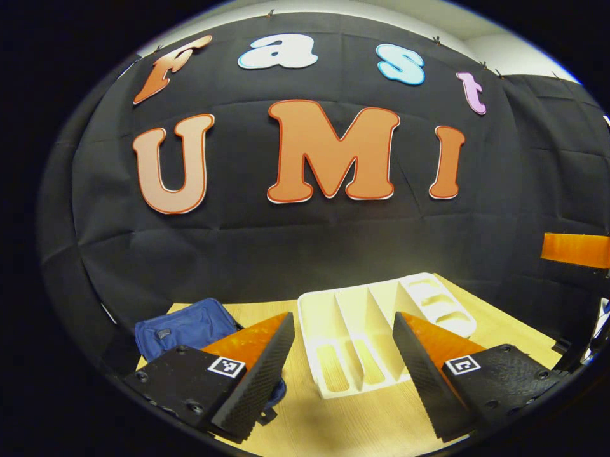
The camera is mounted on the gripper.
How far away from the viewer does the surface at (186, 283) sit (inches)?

About 25.3in

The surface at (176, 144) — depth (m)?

About 0.455m

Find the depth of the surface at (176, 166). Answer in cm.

About 48.4cm

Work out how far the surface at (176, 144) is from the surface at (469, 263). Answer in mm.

About 1335mm

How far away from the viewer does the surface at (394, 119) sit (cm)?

About 48.6cm

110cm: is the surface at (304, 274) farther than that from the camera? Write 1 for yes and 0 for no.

0

